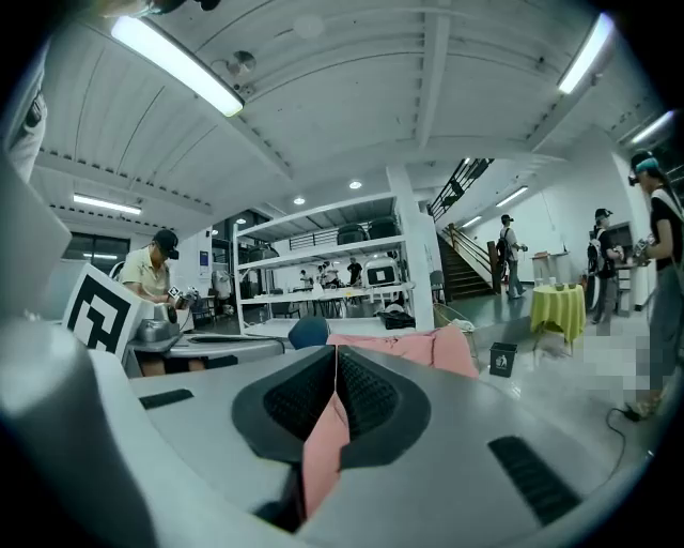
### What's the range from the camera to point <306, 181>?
Close to 2.16 m.

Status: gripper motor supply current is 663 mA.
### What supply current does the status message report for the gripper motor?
The reported gripper motor supply current is 663 mA.

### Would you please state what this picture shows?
The picture shows a gripper holding pink material in a spacious indoor work area where several people are occupied around tables and shelves.

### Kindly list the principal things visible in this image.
Gripper jaws, pink cloth, white shelves, people, staircase, ceiling lights, cloth-covered table, dark bin, black-and-white marker.

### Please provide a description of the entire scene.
The photo shows a large indoor space with a white ceiling, bright strip lights, a staircase and a white shelving unit. Several people are present, some standing on the right and one on the left wearing a cap or headgear and handling something. In the foreground, dark gripper jaws meet around a strip of pink material.

